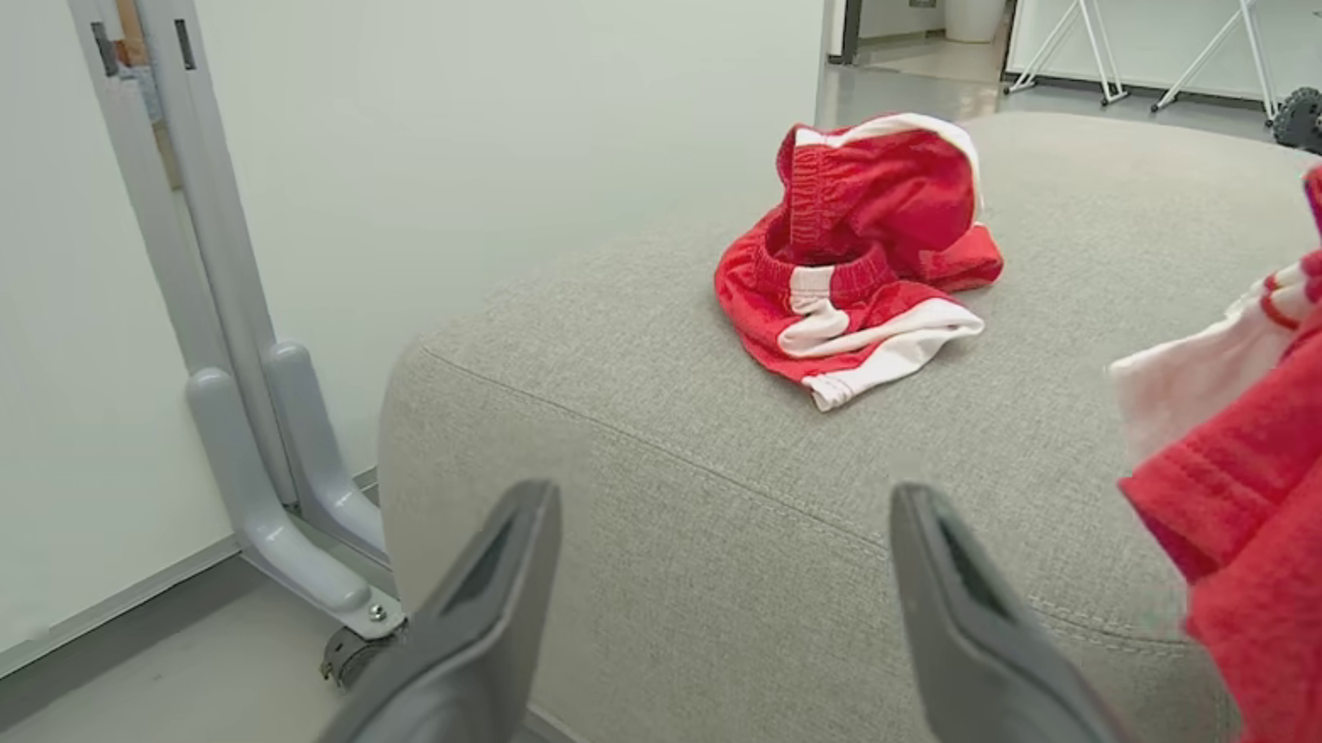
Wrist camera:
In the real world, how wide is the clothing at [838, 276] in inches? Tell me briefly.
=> 5.7in
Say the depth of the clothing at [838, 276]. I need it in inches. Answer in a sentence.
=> It's about 17.4in away.
